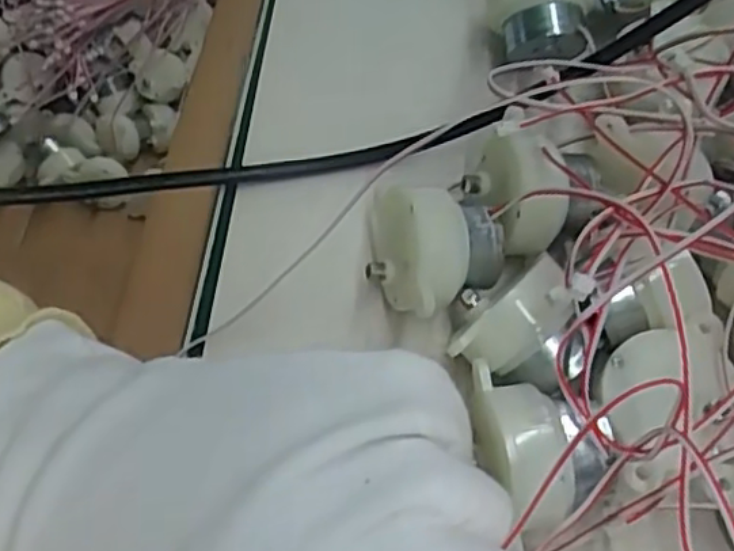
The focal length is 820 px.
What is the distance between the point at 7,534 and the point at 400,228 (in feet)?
0.368

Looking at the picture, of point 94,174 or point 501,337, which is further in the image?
point 94,174

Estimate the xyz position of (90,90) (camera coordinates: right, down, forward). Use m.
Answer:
(-0.172, -0.115, 0.500)

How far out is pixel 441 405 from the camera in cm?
17.6

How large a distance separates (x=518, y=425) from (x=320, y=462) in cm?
5.6

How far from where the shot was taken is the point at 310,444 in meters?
0.154

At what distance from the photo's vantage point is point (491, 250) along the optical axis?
0.692 feet

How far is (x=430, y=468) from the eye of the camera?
0.525 ft

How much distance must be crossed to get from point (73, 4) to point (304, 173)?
0.328 metres

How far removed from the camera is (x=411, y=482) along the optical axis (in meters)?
0.155

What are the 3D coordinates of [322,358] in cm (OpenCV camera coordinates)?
(-1.0, 1.8, 17.7)

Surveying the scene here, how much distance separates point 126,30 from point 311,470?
1.452 ft

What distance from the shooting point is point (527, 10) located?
24.1 cm

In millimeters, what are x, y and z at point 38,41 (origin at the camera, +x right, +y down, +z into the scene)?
(-202, -144, 494)

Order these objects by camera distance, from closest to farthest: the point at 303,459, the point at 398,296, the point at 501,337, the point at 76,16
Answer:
1. the point at 303,459
2. the point at 501,337
3. the point at 398,296
4. the point at 76,16

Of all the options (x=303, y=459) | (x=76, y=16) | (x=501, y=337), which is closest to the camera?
(x=303, y=459)

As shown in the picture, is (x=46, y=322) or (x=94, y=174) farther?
(x=94, y=174)

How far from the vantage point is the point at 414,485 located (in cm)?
15.5

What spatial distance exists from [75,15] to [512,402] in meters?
0.417

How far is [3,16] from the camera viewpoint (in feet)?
1.671

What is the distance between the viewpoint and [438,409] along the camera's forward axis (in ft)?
0.574
